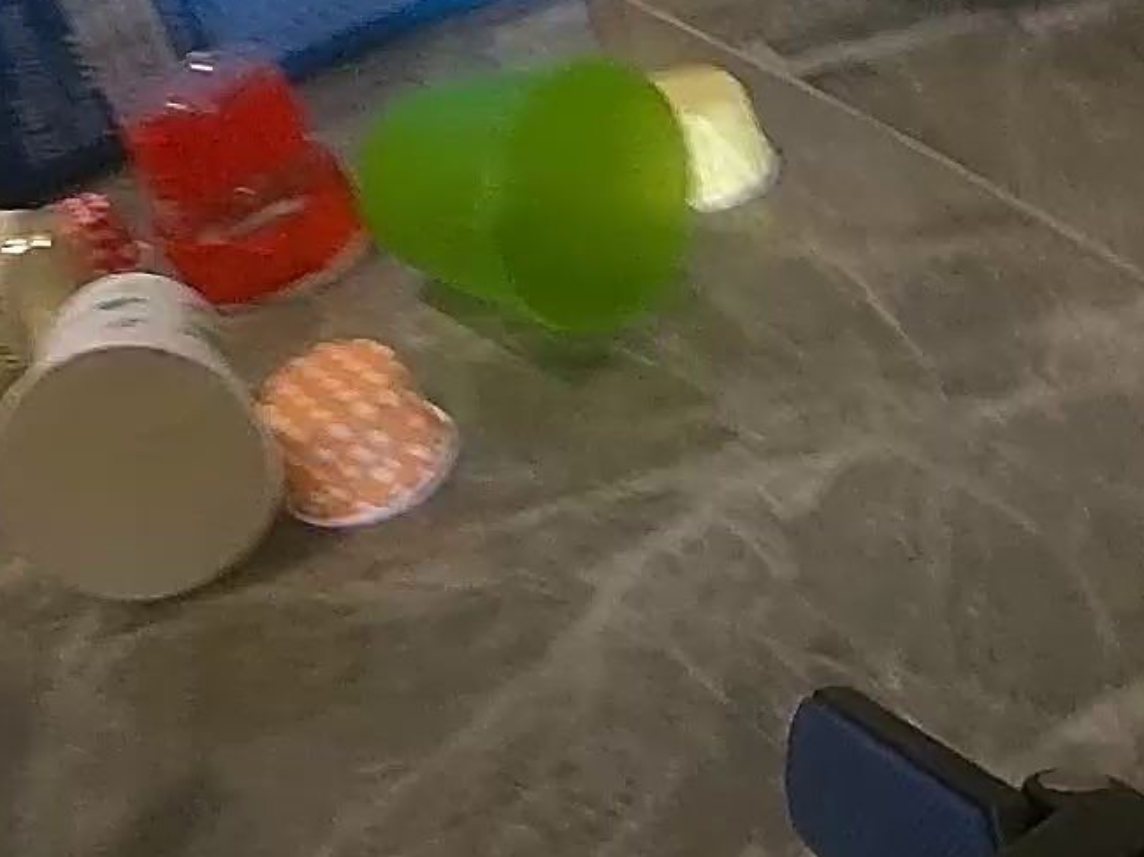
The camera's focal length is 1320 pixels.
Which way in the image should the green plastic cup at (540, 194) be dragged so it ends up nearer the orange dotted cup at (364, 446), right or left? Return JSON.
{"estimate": "left"}
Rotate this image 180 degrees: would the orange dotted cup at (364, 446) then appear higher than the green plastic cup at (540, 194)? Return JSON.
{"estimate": "yes"}
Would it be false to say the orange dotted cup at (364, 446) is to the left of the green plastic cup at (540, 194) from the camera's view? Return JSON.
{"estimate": "no"}
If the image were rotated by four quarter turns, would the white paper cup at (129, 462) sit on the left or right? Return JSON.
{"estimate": "left"}
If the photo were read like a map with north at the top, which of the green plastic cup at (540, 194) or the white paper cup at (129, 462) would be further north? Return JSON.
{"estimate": "the green plastic cup"}
